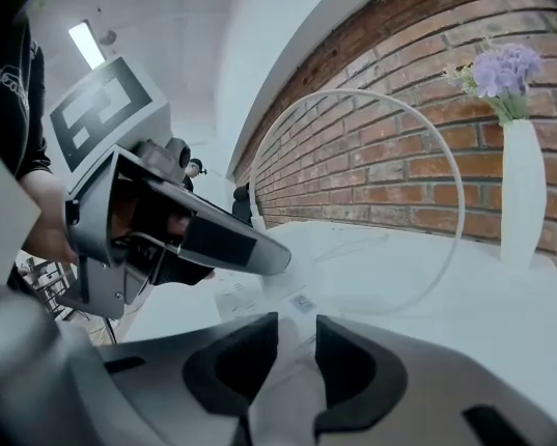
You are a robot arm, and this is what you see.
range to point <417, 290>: 135 mm
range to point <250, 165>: 1587 mm
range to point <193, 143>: 2508 mm
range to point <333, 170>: 560 mm
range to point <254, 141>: 1296 mm
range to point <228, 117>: 1452 mm
